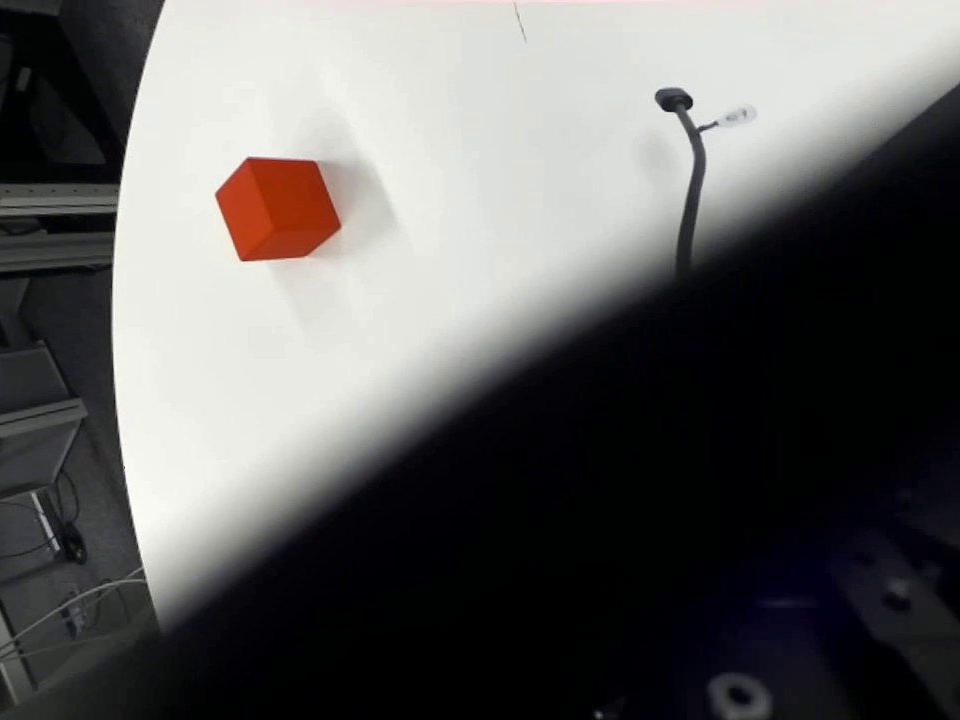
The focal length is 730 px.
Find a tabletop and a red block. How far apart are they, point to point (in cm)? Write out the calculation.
Tabletop: pixel (210, 420), depth ≈ 68.4 cm
Red block: pixel (279, 211), depth ≈ 46.7 cm
Difference across the image ≈ 21.2 cm
Depth difference = 68.4 − 46.7 = 21.7 cm
Distance = √(difference across the image² + depth difference²) = √(21.2² + 21.7²) = 30.3 cm
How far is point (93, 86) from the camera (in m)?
2.896
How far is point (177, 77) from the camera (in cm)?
59.8
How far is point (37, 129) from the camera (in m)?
3.101
